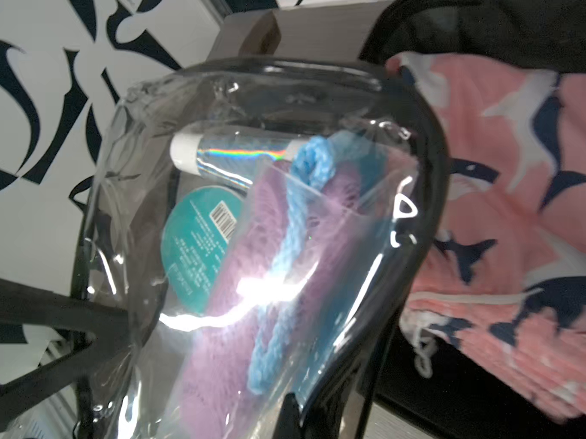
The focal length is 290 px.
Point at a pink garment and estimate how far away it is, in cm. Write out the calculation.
Position in the image: (573, 283)
Edge pixels: (559, 74), (559, 420)
Span in the image = 420 − 74 = 346 px
Real span ≈ 25.3 cm
Depth = focal length × real span / span in the image = 290 × 25.3 / 346 = 21.2 cm
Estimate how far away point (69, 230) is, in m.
0.535
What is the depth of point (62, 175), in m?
0.507
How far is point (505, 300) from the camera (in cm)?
21.0
